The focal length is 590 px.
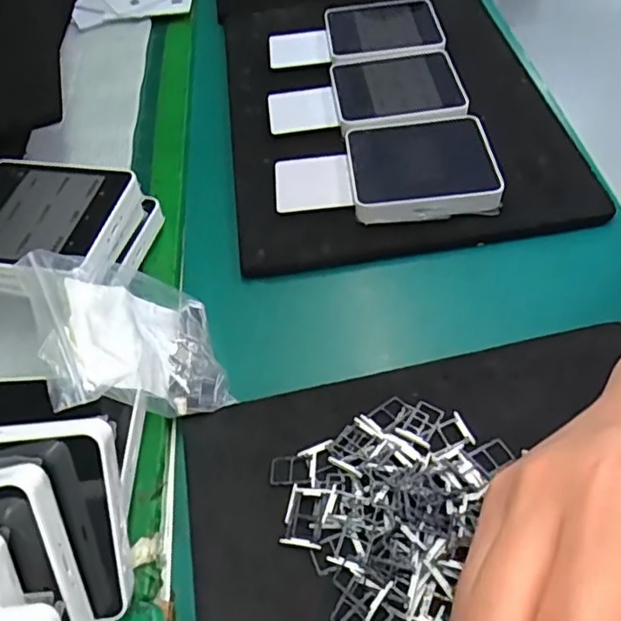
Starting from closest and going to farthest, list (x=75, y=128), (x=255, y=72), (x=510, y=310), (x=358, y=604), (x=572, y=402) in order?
(x=358, y=604), (x=572, y=402), (x=510, y=310), (x=75, y=128), (x=255, y=72)

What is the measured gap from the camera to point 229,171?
452 millimetres

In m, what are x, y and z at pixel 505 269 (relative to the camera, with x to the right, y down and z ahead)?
(0.126, -0.026, 0.382)

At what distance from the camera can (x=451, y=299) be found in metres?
0.384

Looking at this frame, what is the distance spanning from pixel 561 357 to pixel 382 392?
3.94 inches

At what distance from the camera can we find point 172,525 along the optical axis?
29.7cm

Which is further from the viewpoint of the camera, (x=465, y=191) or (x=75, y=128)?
(x=75, y=128)

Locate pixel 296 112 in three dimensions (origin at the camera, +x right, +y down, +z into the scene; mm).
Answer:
(-11, -157, 469)

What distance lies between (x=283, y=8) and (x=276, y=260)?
13.42 inches

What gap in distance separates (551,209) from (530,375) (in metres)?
0.134

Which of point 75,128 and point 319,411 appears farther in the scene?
point 75,128

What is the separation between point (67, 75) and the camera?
0.515 meters

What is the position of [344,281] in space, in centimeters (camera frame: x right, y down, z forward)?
(2.3, -1.9, 38.7)

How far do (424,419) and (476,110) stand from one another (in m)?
0.254

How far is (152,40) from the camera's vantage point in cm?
55.3

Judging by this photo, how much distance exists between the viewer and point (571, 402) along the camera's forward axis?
30.4cm

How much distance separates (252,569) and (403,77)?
1.223 ft

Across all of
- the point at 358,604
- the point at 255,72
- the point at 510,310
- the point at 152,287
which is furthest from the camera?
the point at 255,72

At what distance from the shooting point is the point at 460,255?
15.31 inches

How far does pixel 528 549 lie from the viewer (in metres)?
0.154

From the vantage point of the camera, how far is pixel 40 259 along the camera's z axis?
0.295 metres

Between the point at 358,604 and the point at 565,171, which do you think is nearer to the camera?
the point at 358,604

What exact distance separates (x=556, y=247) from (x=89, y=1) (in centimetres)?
51.8
